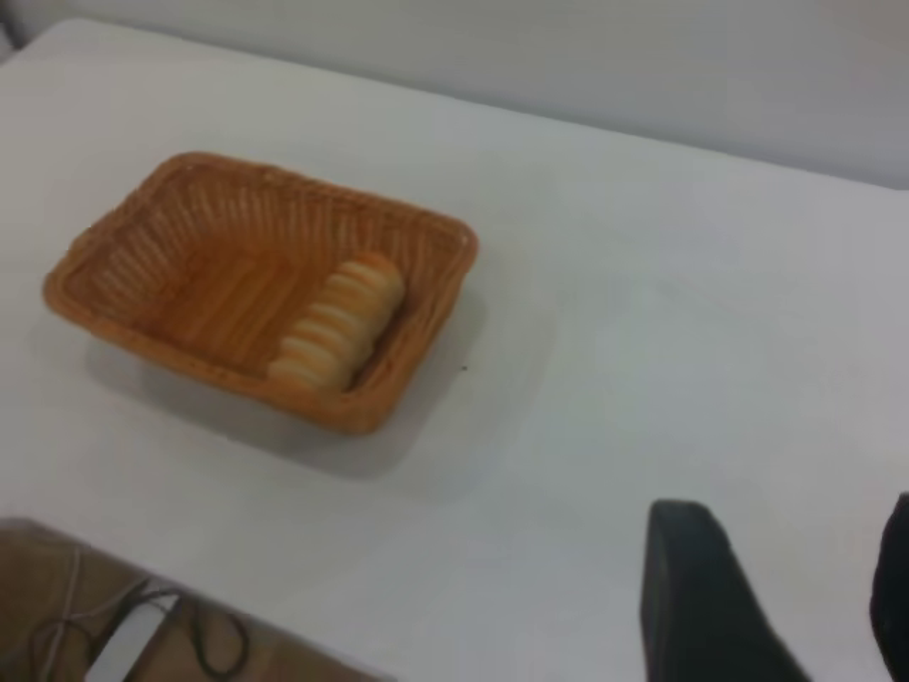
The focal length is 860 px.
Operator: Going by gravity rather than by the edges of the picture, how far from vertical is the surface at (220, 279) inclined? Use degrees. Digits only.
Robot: 90
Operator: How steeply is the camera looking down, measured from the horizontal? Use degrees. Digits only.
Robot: 51
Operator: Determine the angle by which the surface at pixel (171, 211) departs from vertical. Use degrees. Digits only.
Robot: 20
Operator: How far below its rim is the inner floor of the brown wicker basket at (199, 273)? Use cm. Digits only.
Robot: 7.4
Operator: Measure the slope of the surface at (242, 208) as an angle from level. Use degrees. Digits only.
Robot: 62
